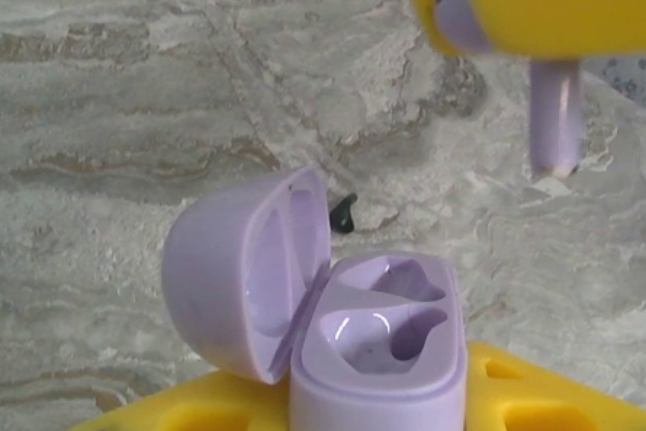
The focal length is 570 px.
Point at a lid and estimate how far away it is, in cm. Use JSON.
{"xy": [244, 253], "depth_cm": 5.9}
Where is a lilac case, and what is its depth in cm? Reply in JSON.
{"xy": [368, 333], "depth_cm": 7.4}
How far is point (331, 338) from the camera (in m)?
0.070
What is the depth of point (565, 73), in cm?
7.0
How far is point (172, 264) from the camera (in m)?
0.064
